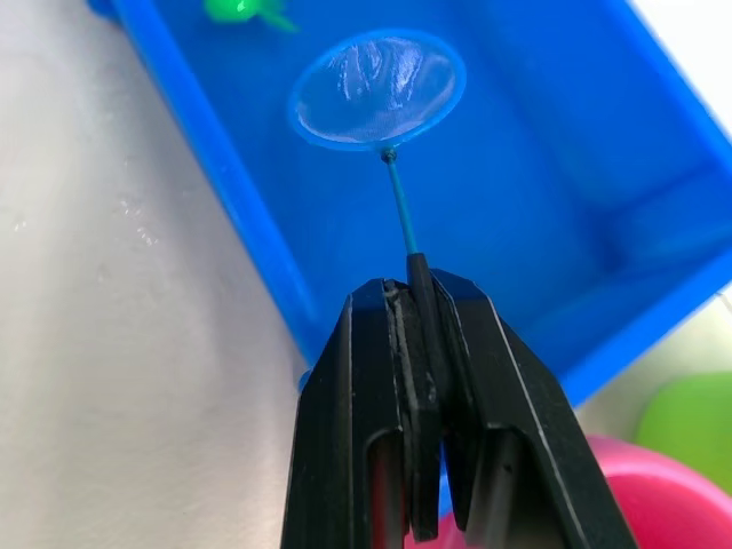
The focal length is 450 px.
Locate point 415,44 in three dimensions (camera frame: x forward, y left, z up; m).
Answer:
(0.182, -0.020, 0.093)

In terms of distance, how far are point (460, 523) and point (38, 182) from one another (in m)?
0.224

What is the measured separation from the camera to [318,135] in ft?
0.587

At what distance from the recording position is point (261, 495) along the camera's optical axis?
0.184 meters

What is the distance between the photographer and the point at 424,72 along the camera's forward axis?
179 mm

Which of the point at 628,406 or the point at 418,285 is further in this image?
the point at 628,406

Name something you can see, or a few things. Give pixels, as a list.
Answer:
- net (378,90)

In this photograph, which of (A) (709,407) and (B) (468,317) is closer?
(B) (468,317)

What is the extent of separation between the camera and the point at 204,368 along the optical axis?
0.633ft

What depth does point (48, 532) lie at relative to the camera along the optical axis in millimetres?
167

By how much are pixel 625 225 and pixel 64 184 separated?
0.269 meters

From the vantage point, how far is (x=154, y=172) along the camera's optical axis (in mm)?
211

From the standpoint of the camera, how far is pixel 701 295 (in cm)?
16.4

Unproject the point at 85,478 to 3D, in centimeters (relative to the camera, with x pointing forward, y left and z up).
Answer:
(17.4, 11.0, -8.2)

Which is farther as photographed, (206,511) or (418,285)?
(206,511)

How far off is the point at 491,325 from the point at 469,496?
0.025m

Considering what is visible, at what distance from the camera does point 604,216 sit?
227 millimetres

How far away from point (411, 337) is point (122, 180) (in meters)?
0.190
